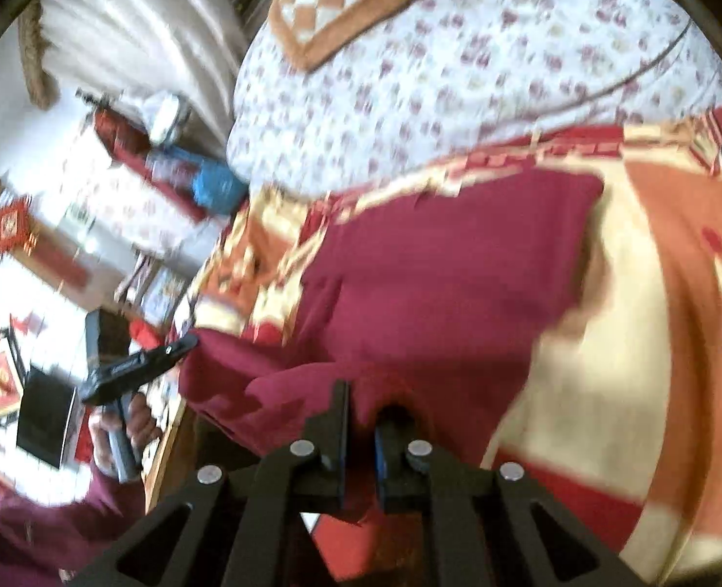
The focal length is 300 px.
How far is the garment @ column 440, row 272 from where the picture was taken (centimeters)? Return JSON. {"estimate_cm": 27.3}
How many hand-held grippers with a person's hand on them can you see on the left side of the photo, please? Just one
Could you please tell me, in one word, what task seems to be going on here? Folding
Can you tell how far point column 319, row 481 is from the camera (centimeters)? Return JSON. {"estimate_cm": 7.1}
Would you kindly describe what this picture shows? A dark red garment lies on a bed with a patterned orange, cream and red cover, held by a black gripper in the foreground, while a hand holds another black gripper at the left.
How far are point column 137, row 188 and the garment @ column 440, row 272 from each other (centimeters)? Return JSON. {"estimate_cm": 177.3}
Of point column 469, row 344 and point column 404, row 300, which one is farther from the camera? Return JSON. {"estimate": "point column 404, row 300"}
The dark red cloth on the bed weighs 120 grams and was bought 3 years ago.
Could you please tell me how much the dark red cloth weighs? The dark red cloth weighs 120 grams.
